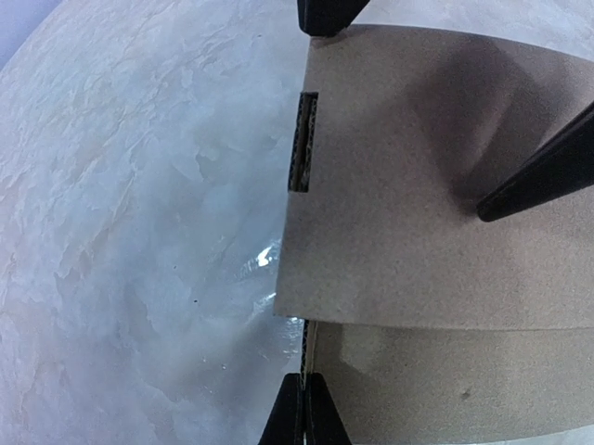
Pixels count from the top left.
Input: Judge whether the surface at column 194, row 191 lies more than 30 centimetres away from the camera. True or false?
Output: false
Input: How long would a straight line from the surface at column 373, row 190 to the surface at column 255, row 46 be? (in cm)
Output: Roughly 13.1 centimetres in a straight line.
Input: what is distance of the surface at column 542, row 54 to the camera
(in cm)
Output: The depth is 7.9 centimetres.
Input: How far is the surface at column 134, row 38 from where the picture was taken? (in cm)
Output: Approximately 18.9 centimetres.
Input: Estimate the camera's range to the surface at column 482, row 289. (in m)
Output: 0.069 metres, roughly.
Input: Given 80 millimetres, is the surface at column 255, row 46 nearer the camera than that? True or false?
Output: false
